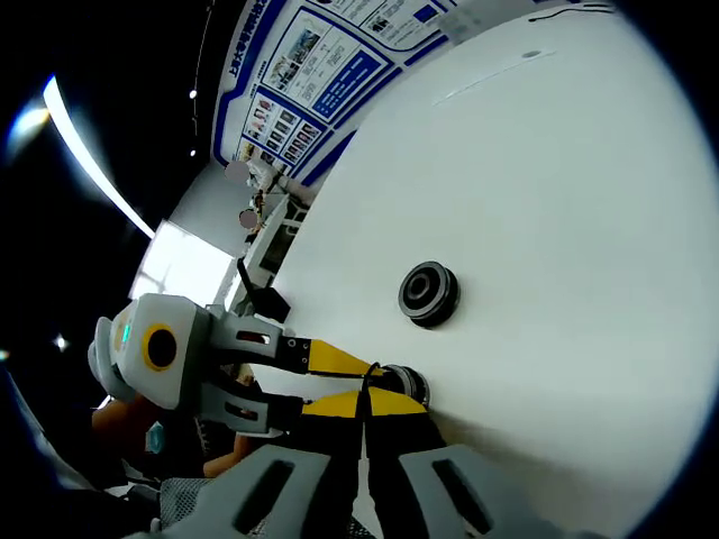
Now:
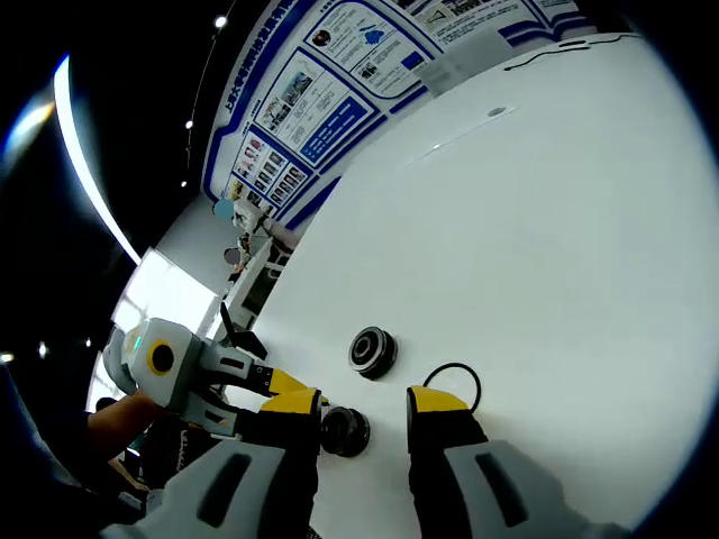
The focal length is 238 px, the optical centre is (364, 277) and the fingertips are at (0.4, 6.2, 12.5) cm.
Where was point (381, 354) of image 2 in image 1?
[444, 295]
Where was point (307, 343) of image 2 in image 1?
[341, 293]
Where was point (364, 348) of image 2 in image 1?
[421, 288]
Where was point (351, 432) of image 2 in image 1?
[409, 395]
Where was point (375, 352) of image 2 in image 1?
[437, 292]
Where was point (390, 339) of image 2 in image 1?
[453, 277]
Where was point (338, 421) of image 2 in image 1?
[392, 381]
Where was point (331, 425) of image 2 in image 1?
[385, 385]
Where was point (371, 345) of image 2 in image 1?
[430, 284]
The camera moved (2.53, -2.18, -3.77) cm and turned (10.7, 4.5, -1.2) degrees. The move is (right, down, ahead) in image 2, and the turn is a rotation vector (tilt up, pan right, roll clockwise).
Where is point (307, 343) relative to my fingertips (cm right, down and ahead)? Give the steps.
Match in image 1: (341, 293)
Lens distortion: too large to triangulate
Estimated depth ≈ 31.6 cm
Right of the camera ≈ -7.9 cm
Down from the camera ≈ 9.1 cm
Offset = (right, down, depth) − fingertips = (-7.9, 9.1, 31.6) − (0.4, 6.2, 12.5) = (-8.3, 2.9, 19.1) cm
If I closed now, would that point be between the fingertips? no
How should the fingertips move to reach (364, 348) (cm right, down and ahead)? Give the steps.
Match in image 1: (421, 288)
Lens distortion: small
Without the rotation = (421, 288) rotated by (-10.7, -4.5, 1.2) degrees = (402, 334)
Shift in x = 402 − 364 = 38 px
Pixels from centre = 402 − 364 = 38 px
Depth = (focal length × move right − pixels from centre × move ahead) / shift = (238 × 2.53 − 38 × (-3.77)) / 38 = (602.14 − (-143.26)) / 38 = 745.4 / 38 = 19.6 cm
Right of the camera ≈ 0.0 cm
Down from the camera ≈ 6.0 cm
Offset = (right, down, depth) − fingertips = (0.0, 6.0, 19.6) − (0.4, 6.2, 12.5) = (-0.4, -0.2, 7.1) cm
If I closed now, would that point be between the fingertips? no
